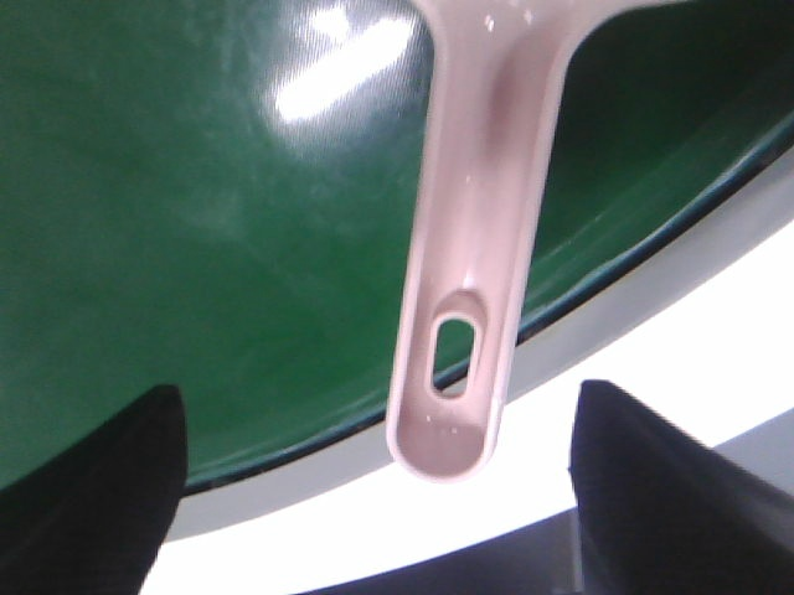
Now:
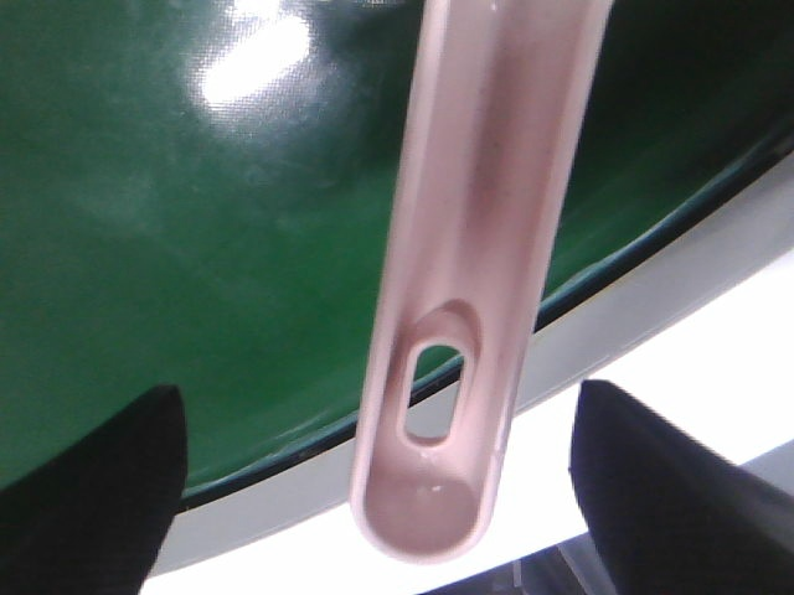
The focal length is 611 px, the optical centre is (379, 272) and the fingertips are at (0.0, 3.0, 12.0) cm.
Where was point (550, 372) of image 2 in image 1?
[557, 356]
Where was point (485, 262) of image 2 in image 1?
[485, 256]
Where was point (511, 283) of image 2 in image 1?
[507, 267]
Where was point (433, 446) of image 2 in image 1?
[453, 400]
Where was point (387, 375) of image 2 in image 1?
[413, 338]
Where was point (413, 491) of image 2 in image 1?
[436, 432]
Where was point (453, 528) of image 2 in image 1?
[465, 459]
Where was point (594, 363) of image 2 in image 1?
[597, 345]
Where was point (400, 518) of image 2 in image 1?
[424, 451]
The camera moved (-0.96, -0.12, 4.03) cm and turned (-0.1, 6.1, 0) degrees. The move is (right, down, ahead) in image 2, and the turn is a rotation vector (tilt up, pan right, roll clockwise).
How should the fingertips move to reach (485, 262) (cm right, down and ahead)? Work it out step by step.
In image 1: (485, 256)
Lens distortion: small
Without the rotation = (485, 256) rotated by (0.1, -6.1, 0) degrees = (419, 255)
Shift in x = 419 - 485 = -66 px
Pixels from centre = 419 - 379 = 40 px
Depth = (focal length * move right - pixels from centre * move ahead) / shift = (611 * (-0.96) - 40 * 4.03) / (-66) = (-586.56 - 161.2) / (-66) = -747.76 / (-66) = 11.3 cm
Right of the camera = (x - centre x) * depth / focal length = (485 - 379) * 11.3 / 611 = 2.0 cm
Down from the camera = (y - centre y) * depth / focal length = (262 - 272) * 11.3 / 611 = -0.2 cm
From the fingertips = (right, down, depth) - fingertips = (2.0, -0.2, 11.3) - (0.0, 3.0, 12.0) = (2.0, -3.2, -0.7) cm
Between the fingers? no
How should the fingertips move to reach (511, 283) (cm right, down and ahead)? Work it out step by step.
In image 1: (507, 267)
Lens distortion: small
Without the rotation = (507, 267) rotated by (0.1, -6.1, 0) degrees = (440, 266)
Shift in x = 440 - 511 = -71 px
Pixels from centre = 440 - 379 = 61 px
Depth = (focal length * move right - pixels from centre * move ahead) / shift = (611 * (-0.96) - 61 * 4.03) / (-71) = (-586.56 - 245.83) / (-71) = -832.39 / (-71) = 11.7 cm
Right of the camera = (x - centre x) * depth / focal length = (511 - 379) * 11.7 / 611 = 2.5 cm
Down from the camera = (y - centre y) * depth / focal length = (283 - 272) * 11.7 / 611 = 0.2 cm
From the fingertips = (right, down, depth) - fingertips = (2.5, 0.2, 11.7) - (0.0, 3.0, 12.0) = (2.5, -2.8, -0.3) cm
Between the fingers? no
